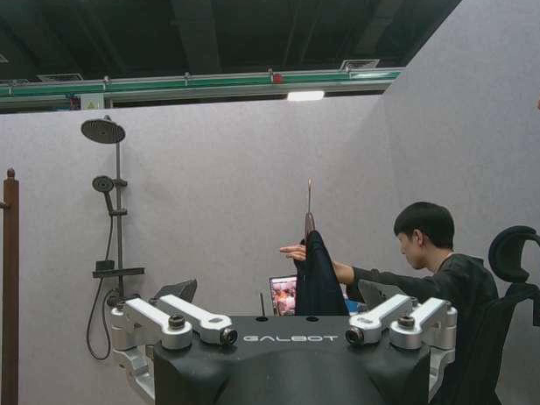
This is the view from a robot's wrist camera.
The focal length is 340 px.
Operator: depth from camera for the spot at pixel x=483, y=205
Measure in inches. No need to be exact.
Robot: The depth is 62 in.
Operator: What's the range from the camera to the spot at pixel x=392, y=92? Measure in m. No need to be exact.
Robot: The camera is 2.31 m from the spot at pixel x=392, y=92.
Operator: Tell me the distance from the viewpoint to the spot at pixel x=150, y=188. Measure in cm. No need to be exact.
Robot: Depth: 222 cm.
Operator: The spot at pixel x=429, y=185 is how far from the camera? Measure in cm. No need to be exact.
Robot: The depth is 199 cm.
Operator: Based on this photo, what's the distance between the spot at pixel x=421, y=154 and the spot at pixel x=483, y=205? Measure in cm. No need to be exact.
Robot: Approximately 56 cm.
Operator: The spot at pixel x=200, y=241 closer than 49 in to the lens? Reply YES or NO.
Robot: NO
